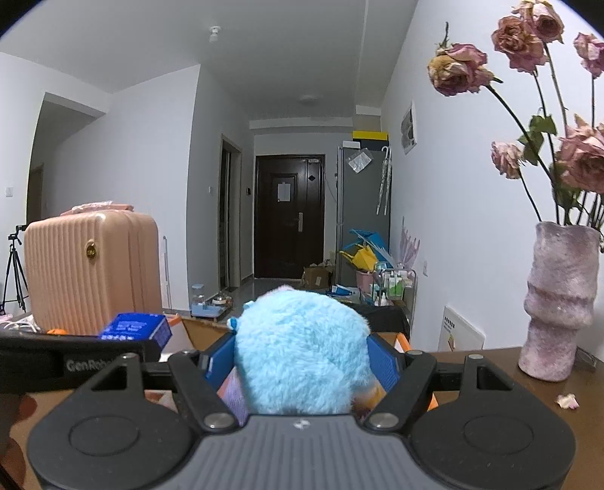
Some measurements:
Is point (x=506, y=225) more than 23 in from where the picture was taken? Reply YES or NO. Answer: YES
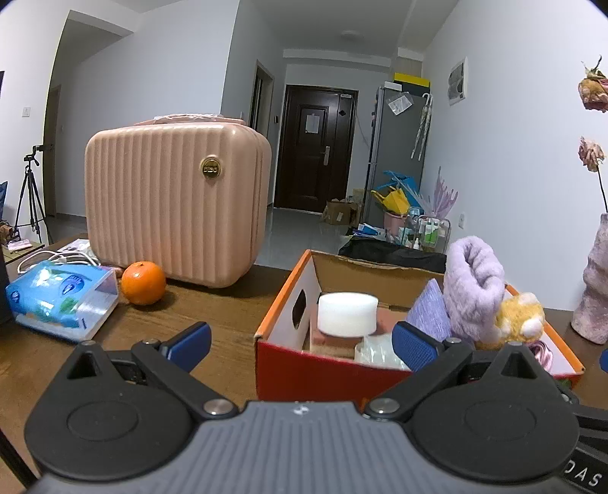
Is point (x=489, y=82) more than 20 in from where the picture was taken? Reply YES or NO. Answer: YES
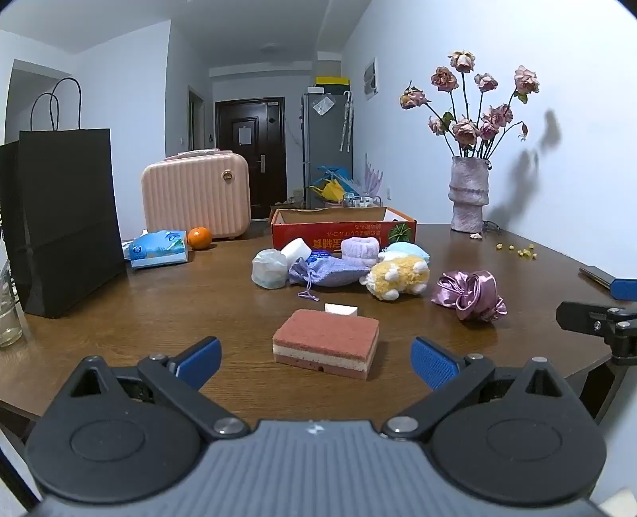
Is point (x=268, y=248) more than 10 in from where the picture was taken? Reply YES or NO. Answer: YES
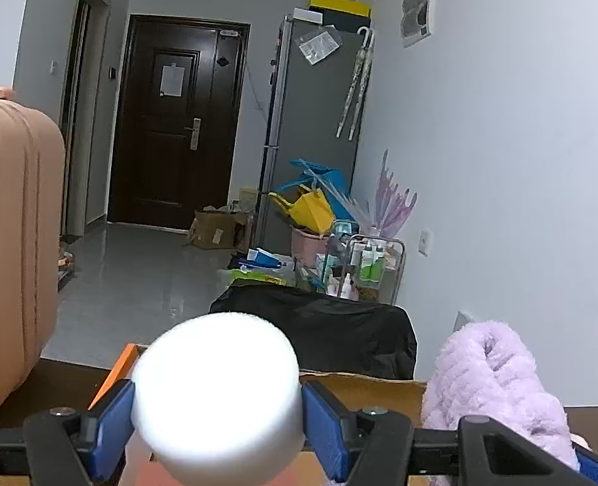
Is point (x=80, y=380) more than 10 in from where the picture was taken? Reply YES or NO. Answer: YES
